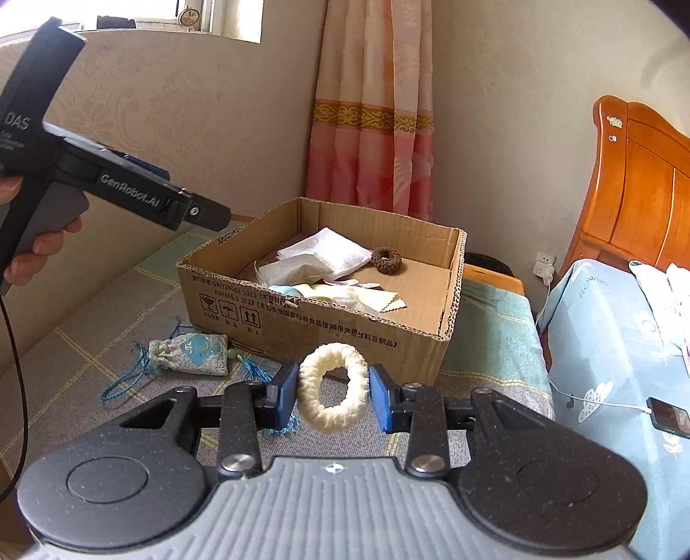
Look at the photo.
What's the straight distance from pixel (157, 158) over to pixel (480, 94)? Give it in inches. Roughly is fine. I'd say 42 inches.
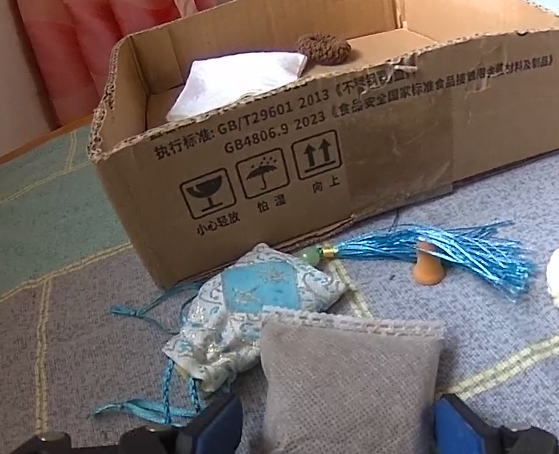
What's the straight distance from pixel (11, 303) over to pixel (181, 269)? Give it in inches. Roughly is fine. I'd say 5 inches.
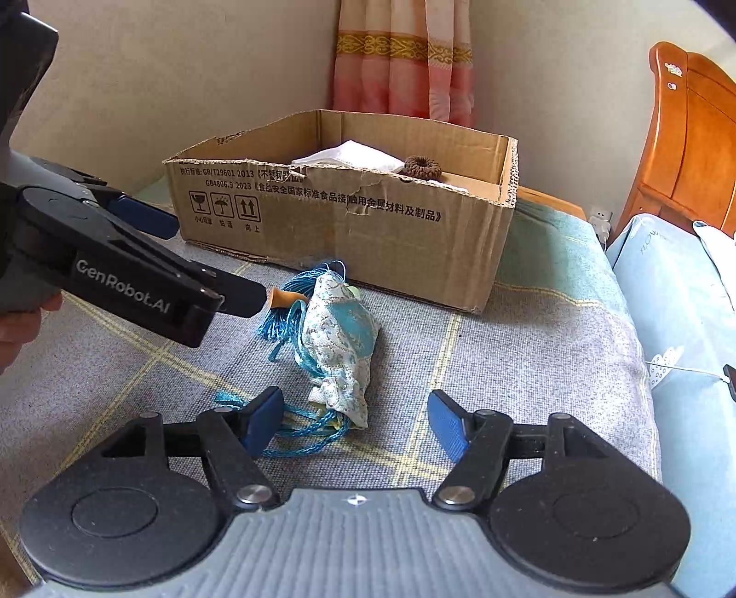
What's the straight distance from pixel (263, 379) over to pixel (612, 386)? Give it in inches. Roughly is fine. I'd say 8 inches.
